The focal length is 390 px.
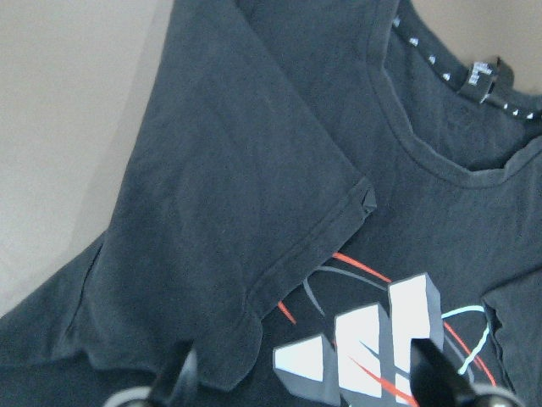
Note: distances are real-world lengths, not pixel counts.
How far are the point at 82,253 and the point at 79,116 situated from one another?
0.278 ft

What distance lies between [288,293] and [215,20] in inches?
7.56

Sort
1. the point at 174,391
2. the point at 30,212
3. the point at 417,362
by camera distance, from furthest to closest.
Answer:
the point at 30,212
the point at 417,362
the point at 174,391

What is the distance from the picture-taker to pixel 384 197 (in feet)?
1.015

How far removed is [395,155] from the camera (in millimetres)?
312

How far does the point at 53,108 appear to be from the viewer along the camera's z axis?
9.41 inches

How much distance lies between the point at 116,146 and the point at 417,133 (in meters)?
0.231

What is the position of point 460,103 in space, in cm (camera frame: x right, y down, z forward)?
(16.5, -9.0, 34.4)

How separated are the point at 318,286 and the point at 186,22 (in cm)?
20.2

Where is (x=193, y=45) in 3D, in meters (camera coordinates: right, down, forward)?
(-0.051, -0.105, 0.259)

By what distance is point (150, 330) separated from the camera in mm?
241

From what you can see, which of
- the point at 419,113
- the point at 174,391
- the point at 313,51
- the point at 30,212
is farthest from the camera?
the point at 419,113

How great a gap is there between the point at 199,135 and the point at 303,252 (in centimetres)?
10.7

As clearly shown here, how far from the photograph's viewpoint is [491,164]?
1.148ft

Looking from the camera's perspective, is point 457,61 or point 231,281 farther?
point 457,61

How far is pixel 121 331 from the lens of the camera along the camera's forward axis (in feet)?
0.770

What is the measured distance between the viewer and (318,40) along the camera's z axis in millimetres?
296

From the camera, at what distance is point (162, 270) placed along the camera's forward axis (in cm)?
24.5

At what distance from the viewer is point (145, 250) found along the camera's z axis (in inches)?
9.54

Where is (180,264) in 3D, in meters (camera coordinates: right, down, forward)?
(-0.057, 0.037, 0.248)

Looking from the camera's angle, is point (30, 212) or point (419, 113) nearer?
point (30, 212)

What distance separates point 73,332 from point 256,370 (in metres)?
0.120

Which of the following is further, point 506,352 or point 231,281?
point 506,352
